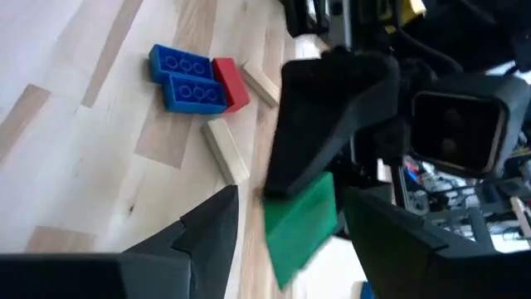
Question: With pixel rows counted downward from the top edge, which has the smaller row number, the green block at pixel (301, 217) or the red block at pixel (227, 75)?
Answer: the red block

Question: Is the sign of range_to(the red block at pixel (227, 75)) minus range_to(the green block at pixel (301, 217)) positive or negative?
Answer: positive

